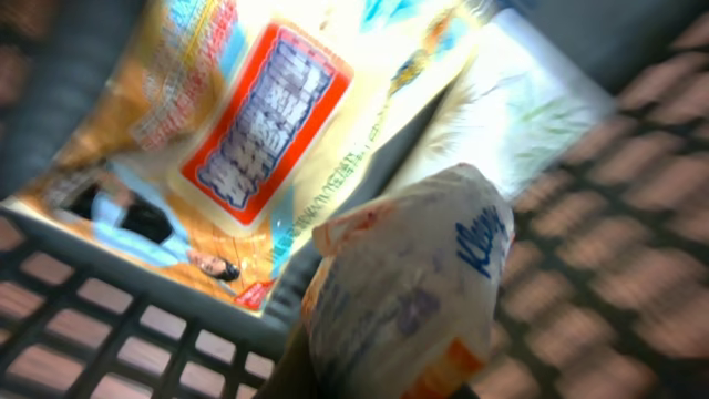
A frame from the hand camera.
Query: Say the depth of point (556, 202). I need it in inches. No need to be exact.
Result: 7
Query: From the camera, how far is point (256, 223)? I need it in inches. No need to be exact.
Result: 7
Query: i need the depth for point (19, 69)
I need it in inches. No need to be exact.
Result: 6
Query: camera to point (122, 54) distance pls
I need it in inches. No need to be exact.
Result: 7
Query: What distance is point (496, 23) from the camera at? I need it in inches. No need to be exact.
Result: 6
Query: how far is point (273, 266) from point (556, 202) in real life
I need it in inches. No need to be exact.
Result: 6
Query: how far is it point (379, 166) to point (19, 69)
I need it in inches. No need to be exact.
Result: 7
